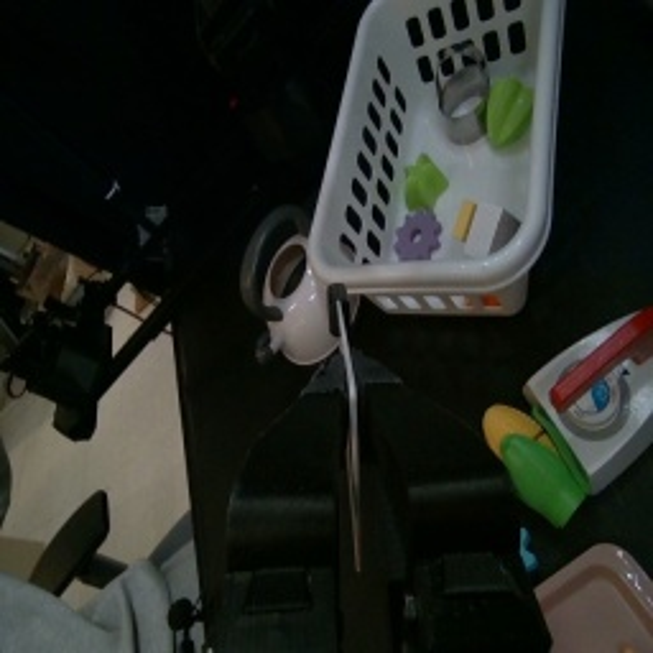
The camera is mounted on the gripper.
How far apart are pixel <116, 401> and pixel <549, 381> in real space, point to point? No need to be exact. 2341 mm.
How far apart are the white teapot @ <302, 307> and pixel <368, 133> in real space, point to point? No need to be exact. 173 mm.
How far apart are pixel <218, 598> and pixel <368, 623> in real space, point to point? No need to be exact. 199 mm.
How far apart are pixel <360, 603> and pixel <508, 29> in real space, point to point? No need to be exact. 480 mm.
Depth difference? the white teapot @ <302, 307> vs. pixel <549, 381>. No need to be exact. 145 mm.
